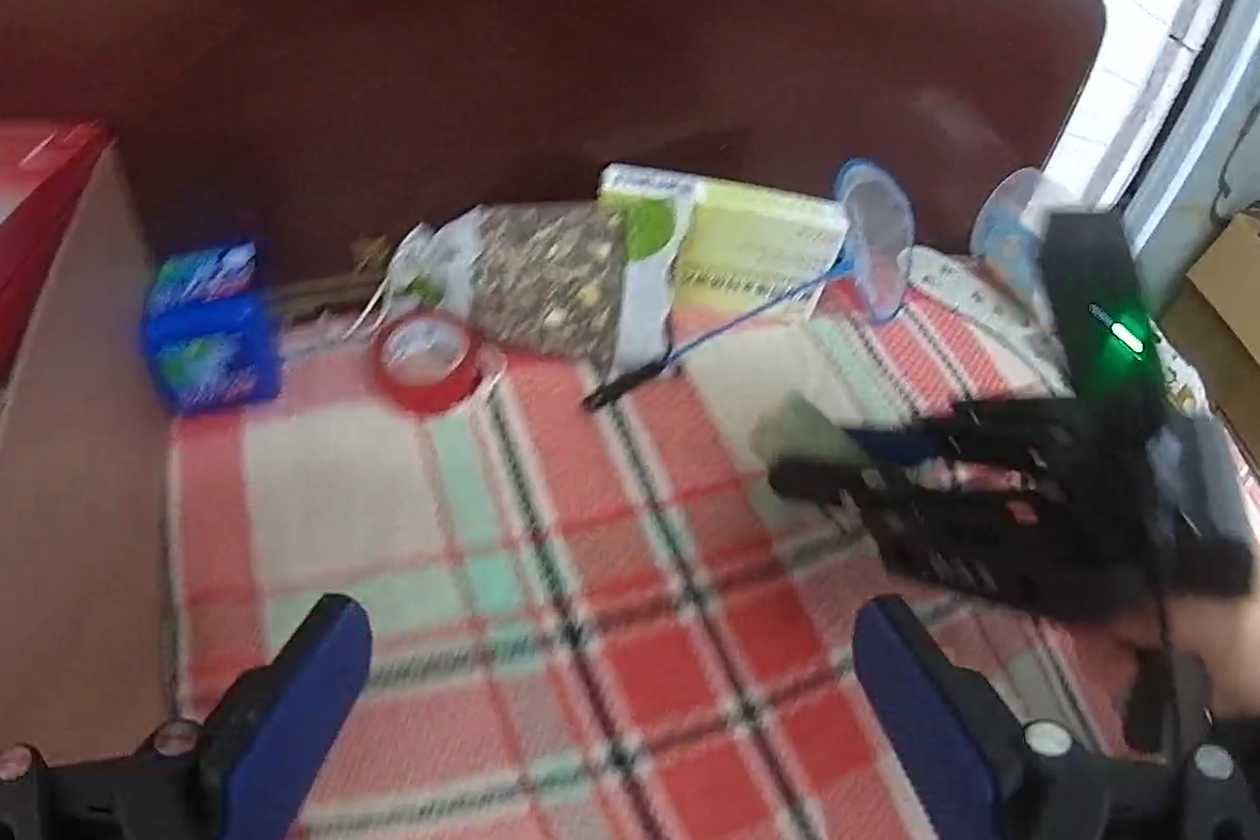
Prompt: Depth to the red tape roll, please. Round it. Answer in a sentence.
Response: The estimated depth of the red tape roll from the camera is 26 cm.

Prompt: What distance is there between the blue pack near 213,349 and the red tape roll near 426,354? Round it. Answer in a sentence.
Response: A string stretched from the blue pack near 213,349 to the red tape roll near 426,354 would measure 9 cm.

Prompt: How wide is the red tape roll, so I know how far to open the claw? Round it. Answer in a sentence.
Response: From the image, the width of the red tape roll is estimated at 4 cm.

